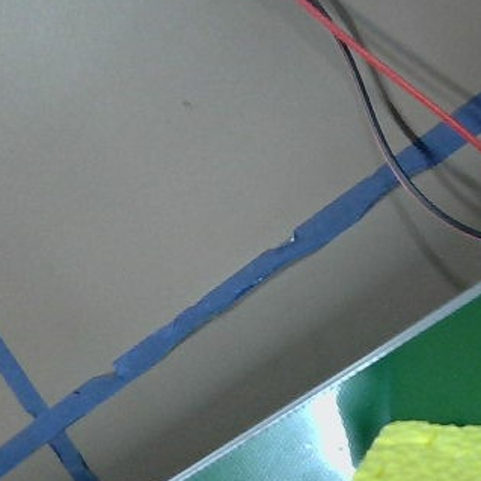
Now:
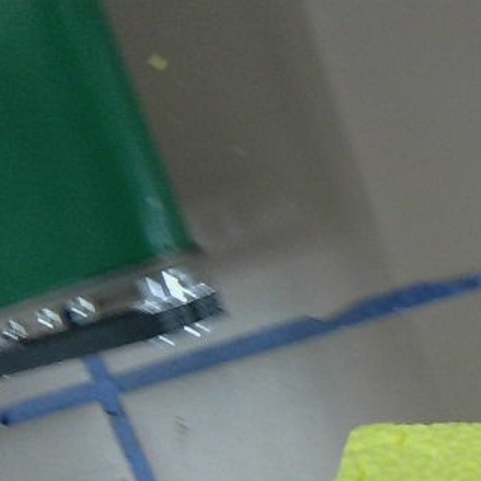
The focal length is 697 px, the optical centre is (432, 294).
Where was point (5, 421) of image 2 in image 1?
out of view
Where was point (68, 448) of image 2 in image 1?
out of view
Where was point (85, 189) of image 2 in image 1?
out of view
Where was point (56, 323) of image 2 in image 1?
out of view
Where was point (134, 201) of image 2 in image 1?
out of view
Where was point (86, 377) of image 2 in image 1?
out of view
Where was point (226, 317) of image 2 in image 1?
out of view
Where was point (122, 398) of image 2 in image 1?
out of view
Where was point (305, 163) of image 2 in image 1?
out of view
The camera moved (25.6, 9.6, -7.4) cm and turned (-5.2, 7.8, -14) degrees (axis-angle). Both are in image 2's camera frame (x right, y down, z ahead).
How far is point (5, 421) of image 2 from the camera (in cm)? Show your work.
Match in image 1: out of view, so can't triangulate
Estimated depth ≈ 32.7 cm
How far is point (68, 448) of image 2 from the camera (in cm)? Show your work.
Match in image 1: out of view, so can't triangulate
Estimated depth ≈ 32.7 cm
